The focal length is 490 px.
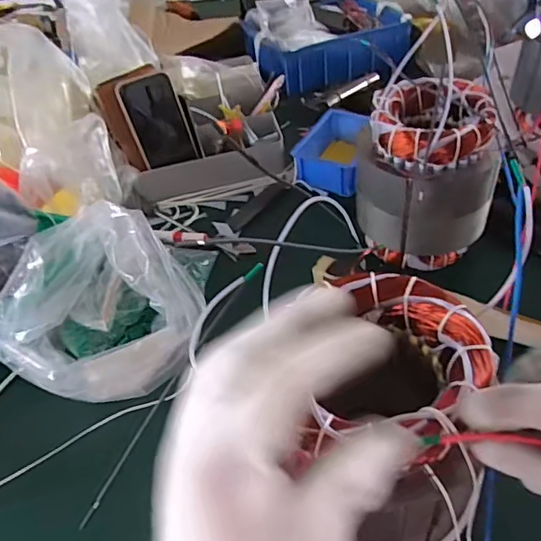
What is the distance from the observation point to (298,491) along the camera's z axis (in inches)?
7.20

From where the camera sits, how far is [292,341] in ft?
0.654

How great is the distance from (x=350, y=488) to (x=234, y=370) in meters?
0.065

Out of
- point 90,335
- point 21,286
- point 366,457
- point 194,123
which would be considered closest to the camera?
point 366,457

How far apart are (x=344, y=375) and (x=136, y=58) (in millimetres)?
698

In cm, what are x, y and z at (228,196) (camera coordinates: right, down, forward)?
(-6.1, -10.9, 75.8)

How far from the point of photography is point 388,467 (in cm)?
18.5

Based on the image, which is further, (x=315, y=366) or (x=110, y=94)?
(x=110, y=94)

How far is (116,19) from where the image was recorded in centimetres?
73.4

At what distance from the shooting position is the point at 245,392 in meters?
0.192

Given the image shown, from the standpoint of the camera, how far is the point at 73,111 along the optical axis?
2.432 ft

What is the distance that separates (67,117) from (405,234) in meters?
0.502

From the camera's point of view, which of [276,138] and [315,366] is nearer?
[315,366]

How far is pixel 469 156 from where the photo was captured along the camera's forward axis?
0.511 m

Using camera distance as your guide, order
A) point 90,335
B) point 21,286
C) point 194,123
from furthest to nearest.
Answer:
point 194,123
point 90,335
point 21,286

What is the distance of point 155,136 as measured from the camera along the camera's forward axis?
72.2cm

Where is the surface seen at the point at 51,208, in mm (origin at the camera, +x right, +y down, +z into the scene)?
(-271, -76, 654)

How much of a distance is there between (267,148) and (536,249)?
0.403 metres

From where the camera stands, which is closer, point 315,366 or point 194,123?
point 315,366

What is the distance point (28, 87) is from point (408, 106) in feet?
1.624

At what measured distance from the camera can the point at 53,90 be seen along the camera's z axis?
716 millimetres

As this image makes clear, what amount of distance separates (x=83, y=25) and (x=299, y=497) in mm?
756

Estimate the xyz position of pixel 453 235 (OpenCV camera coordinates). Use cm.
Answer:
(21.4, -4.0, 56.1)
